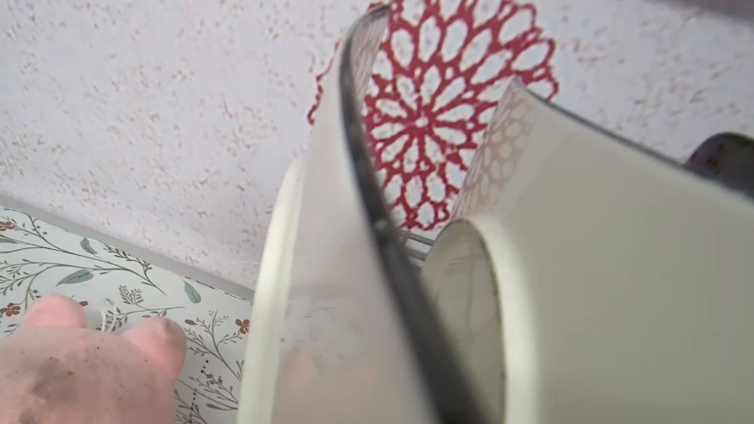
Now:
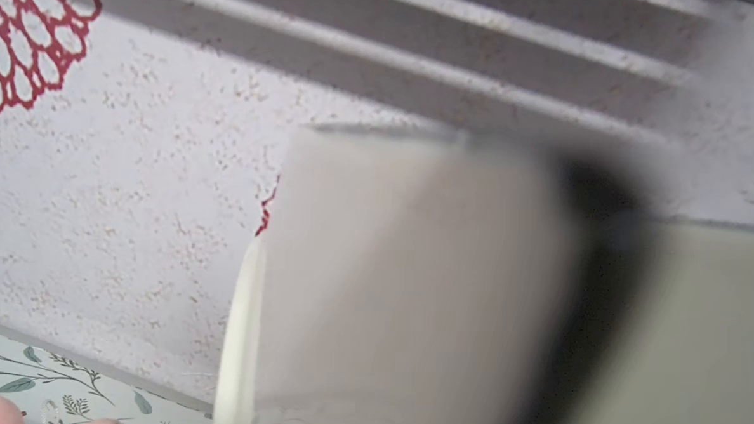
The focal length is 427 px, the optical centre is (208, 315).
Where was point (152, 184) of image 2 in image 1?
[196, 61]
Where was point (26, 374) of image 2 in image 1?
[85, 266]
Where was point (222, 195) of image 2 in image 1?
[272, 70]
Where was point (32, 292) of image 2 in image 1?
[82, 182]
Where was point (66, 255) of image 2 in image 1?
[112, 143]
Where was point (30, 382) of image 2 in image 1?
[89, 273]
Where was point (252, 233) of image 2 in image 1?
[305, 113]
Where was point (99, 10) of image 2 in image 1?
out of view
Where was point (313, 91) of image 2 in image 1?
out of view
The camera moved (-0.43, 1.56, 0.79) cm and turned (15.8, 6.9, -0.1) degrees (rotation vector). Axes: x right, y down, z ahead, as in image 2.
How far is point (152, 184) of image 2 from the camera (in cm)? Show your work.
In image 1: (196, 61)
Lens distortion: small, but non-square pixels can throw off triangulation
Estimated depth ~ 37.9 cm
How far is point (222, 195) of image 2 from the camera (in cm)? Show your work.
In image 1: (272, 70)
Lens distortion: small, but non-square pixels can throw off triangulation
Estimated depth ~ 37.1 cm
